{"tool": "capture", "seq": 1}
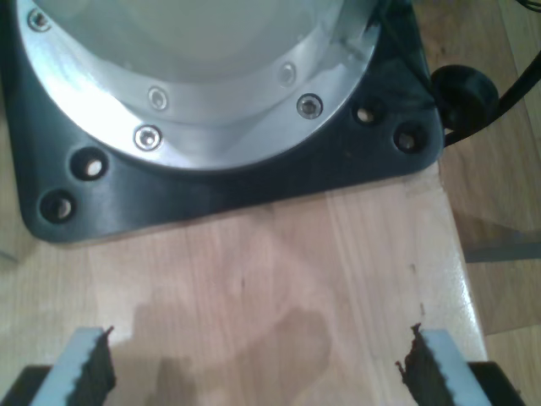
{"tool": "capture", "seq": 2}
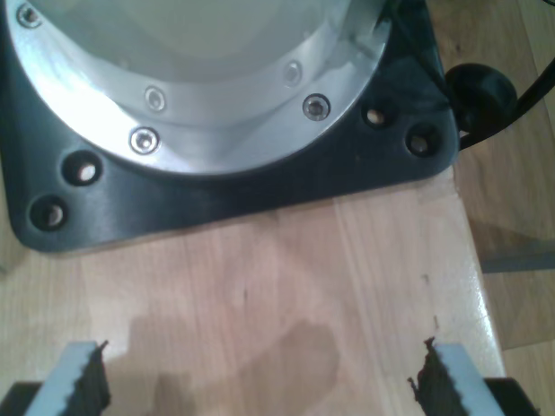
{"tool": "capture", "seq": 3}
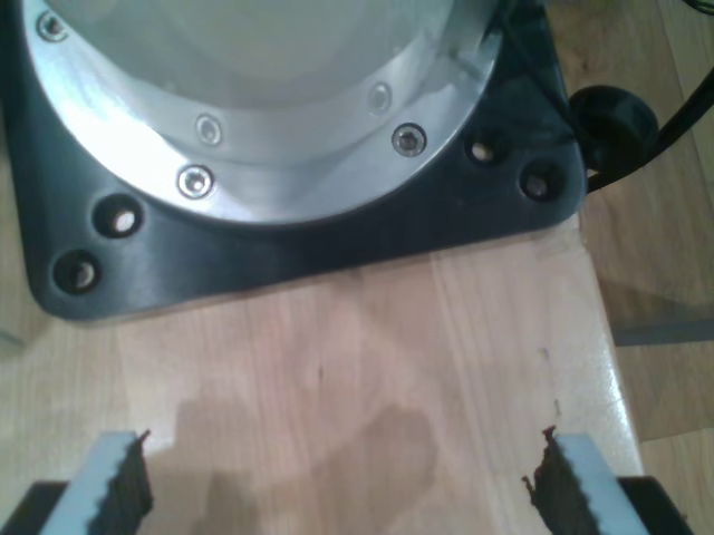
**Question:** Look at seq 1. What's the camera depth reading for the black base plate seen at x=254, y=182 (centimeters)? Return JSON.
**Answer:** {"value_cm": 17.8}

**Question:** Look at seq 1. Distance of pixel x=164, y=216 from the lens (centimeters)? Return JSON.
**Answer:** {"value_cm": 17.6}

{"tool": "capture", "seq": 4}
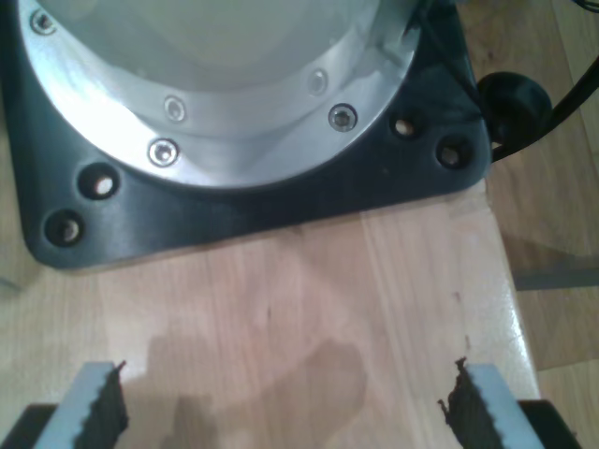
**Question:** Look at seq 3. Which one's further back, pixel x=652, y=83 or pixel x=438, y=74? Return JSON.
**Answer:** {"value": "pixel x=652, y=83"}

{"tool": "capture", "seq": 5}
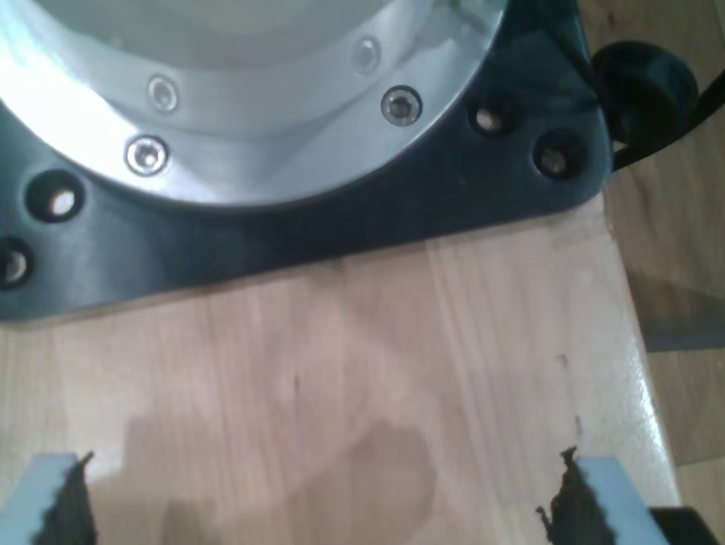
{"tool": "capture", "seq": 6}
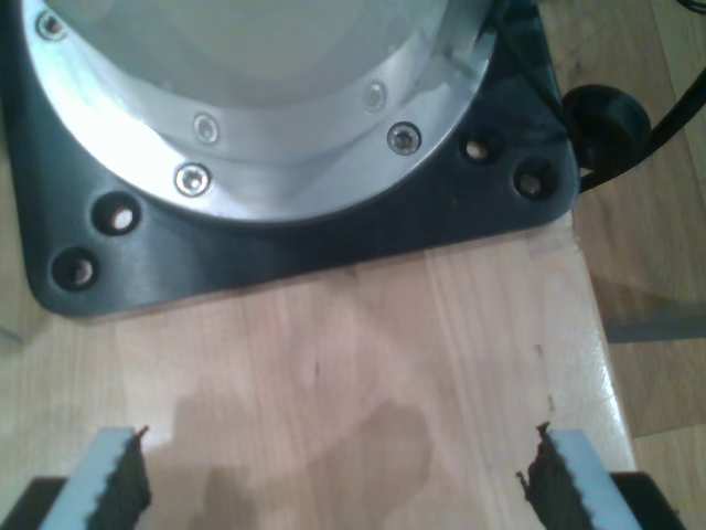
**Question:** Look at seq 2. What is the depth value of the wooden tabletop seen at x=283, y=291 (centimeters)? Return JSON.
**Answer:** {"value_cm": 17.8}

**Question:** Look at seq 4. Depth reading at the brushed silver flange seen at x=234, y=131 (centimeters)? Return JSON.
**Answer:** {"value_cm": 16.5}

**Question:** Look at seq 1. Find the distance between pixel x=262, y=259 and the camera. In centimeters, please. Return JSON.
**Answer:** {"value_cm": 17.9}

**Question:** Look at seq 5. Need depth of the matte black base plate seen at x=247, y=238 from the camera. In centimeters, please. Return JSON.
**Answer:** {"value_cm": 17.7}

